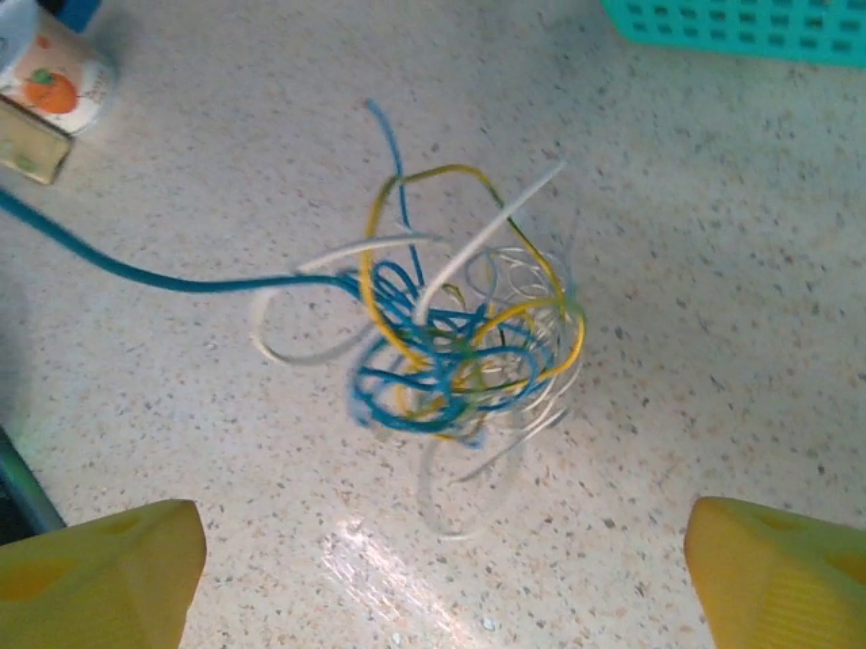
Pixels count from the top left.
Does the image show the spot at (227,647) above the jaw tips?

no

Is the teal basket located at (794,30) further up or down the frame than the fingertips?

up

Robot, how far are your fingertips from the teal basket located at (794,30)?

8.5 inches

